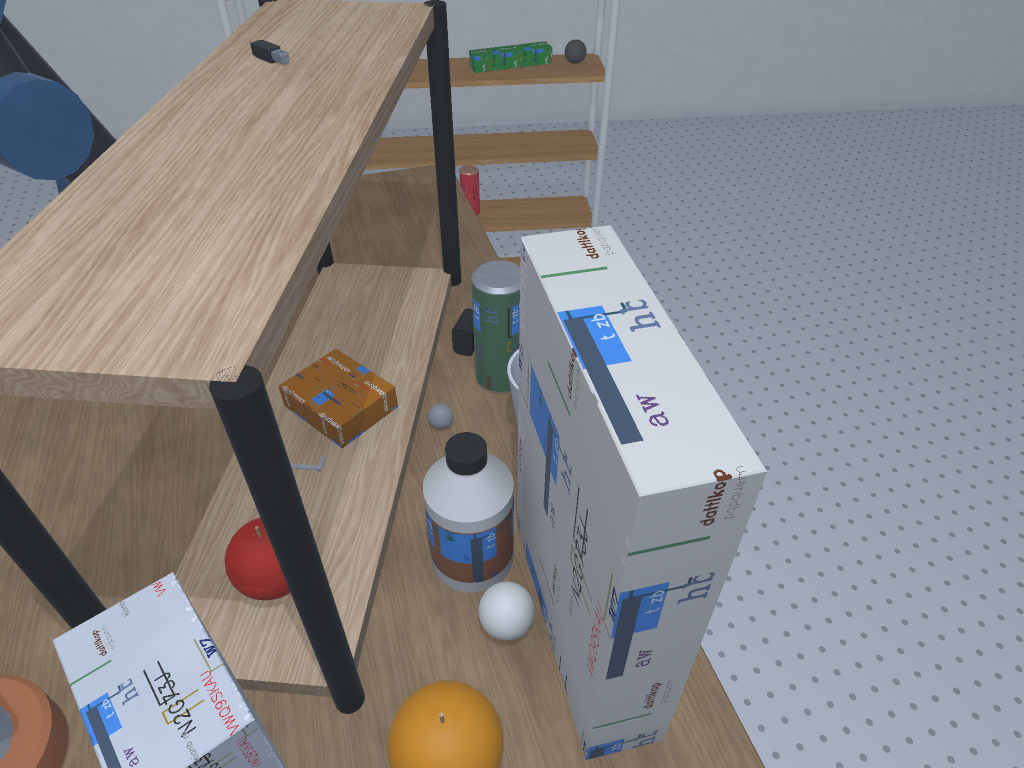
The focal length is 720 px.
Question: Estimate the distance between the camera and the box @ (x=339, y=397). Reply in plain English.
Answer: Roughly 0.682 meters from the viewpoint.

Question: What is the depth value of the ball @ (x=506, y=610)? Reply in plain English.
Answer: Depth: 0.532 meters.

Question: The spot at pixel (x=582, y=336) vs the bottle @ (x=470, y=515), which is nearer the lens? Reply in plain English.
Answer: Pretty sure it's the spot at pixel (x=582, y=336).

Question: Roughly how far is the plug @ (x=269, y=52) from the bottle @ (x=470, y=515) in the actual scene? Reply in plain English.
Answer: I get 0.388 meters.

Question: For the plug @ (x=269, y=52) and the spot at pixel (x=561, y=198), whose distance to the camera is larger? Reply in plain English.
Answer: The spot at pixel (x=561, y=198) is the more distant one.

